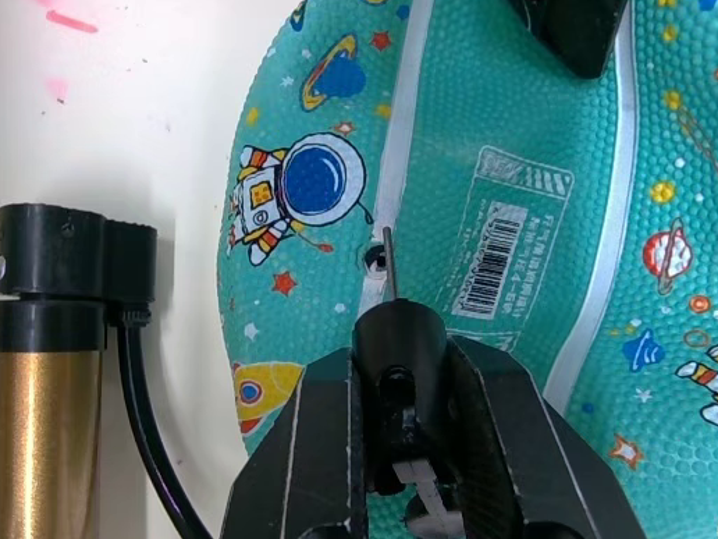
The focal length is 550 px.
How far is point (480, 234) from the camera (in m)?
0.119
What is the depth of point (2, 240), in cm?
14.0
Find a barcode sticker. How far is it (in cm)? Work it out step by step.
Position in the image: (480, 291)
Edges: (471, 316), (508, 205)
Size in the image = √((508 − 471)² + (316 − 205)²) = 117 px
Real size ≈ 2.6 cm
Depth = focal length × real size / size in the image = 550 × 2.6 / 117 = 12.2 cm
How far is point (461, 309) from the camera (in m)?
0.119
